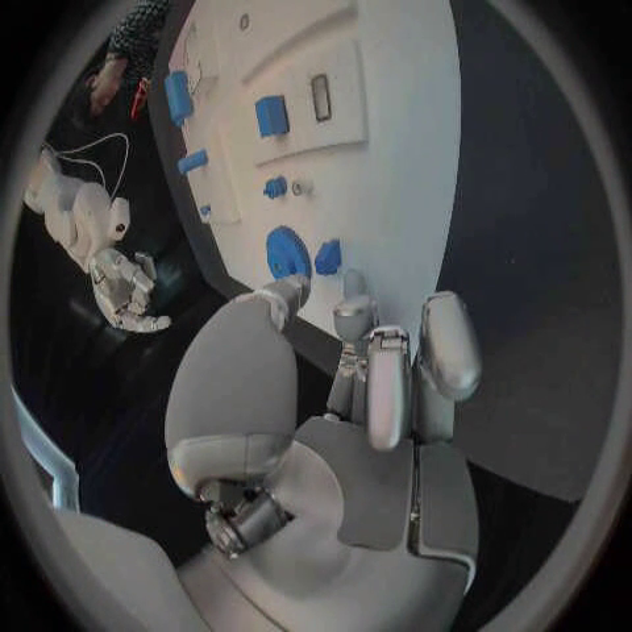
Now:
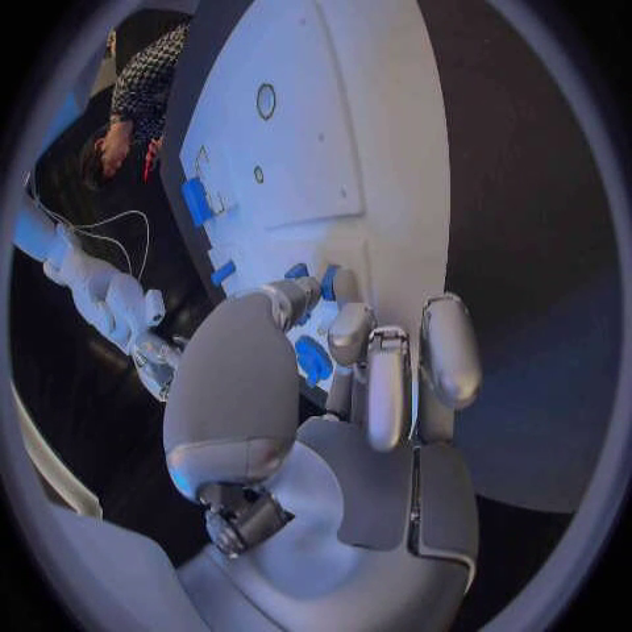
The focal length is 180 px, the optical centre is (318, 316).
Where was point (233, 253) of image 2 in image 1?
[208, 142]
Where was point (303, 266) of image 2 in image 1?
[280, 100]
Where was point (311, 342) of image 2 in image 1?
[284, 230]
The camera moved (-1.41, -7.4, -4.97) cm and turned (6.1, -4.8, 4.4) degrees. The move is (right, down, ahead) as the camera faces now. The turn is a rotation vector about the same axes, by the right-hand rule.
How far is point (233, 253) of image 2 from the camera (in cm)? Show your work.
In image 1: (208, 142)
Lens distortion: too large to triangulate
Estimated depth: about 24.2 cm
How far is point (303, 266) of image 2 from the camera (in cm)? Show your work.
In image 1: (280, 100)
Lens distortion: too large to triangulate
Estimated depth: about 15.3 cm
